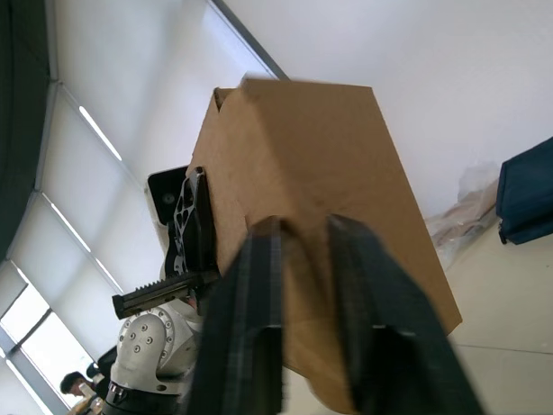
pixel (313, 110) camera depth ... 123 mm
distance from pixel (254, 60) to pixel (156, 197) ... 963 mm
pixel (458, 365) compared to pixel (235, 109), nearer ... pixel (458, 365)
